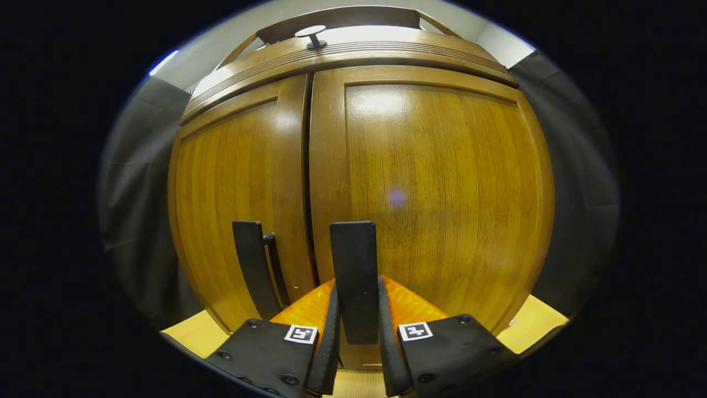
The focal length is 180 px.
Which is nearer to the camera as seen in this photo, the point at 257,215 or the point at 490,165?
the point at 490,165

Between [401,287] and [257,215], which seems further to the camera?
[257,215]

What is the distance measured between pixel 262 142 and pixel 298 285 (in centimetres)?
16.9

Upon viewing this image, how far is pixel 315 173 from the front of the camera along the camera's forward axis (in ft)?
0.482

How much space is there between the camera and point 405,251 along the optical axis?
0.140 metres

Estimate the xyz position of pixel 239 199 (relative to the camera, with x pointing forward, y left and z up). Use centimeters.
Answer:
(16.1, 12.4, 0.4)

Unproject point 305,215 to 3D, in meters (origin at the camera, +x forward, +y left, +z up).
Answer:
(0.152, 0.044, -0.012)

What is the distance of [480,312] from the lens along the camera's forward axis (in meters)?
0.133

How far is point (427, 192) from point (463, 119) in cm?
9.2

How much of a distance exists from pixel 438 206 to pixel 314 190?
106 millimetres

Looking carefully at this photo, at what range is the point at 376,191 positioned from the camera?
0.141 meters

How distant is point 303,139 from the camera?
0.489 ft

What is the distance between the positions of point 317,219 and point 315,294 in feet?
0.232

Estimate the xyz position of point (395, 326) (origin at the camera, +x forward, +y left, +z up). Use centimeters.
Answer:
(6.7, -2.0, -7.1)

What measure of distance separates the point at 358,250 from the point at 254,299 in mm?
117

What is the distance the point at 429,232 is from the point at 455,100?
0.148m

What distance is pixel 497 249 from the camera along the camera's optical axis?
129 mm

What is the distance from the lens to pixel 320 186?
0.147 m

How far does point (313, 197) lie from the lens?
0.148 meters

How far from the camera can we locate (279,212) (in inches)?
6.01
